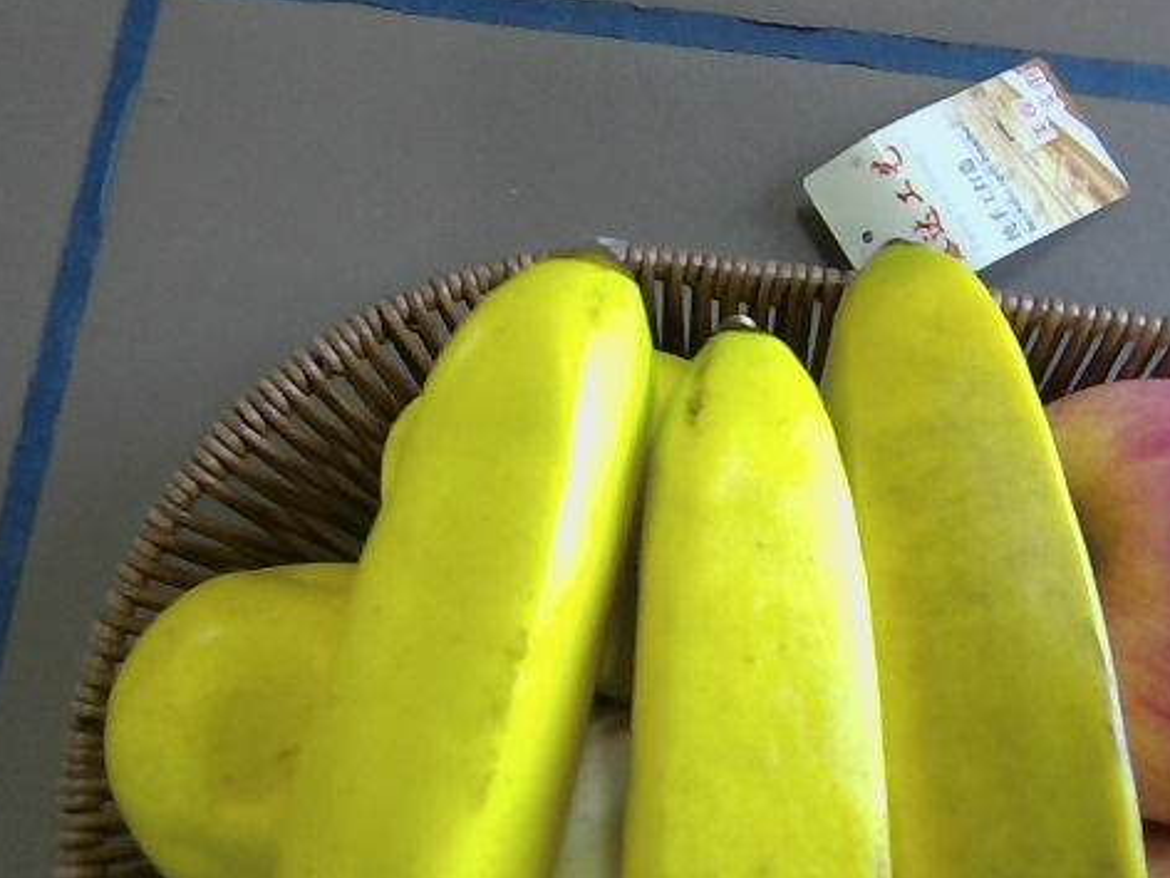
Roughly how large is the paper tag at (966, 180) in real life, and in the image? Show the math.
Physical size ≈ 7.1 cm
Opposite edges: (842, 245), (1082, 122)
Apparent size = √((1082 − 842)² + (245 − 122)²) = 270 px
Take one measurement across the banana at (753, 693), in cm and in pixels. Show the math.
Physical size ≈ 3.5 cm
Opposite edges: (635, 693), (876, 693)
Apparent size = 876 − 635 = 241 px
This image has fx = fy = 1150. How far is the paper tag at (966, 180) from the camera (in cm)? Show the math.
Depth = focal length × physical size ÷ apparent size = 1150 × 7.1 ÷ 270 = 30.2 cm
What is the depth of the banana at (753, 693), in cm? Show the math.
Depth = focal length × physical size ÷ apparent size = 1150 × 3.5 ÷ 241 = 16.7 cm
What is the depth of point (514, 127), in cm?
29.7
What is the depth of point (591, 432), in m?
0.177
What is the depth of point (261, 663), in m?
0.200
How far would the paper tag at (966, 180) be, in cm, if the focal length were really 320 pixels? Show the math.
Depth = focal length × physical size ÷ apparent size = 320 × 7.1 ÷ 270 = 8.4 cm
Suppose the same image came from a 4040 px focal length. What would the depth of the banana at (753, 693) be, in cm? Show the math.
Depth = focal length × physical size ÷ apparent size = 4040 × 3.5 ÷ 241 = 58.7 cm
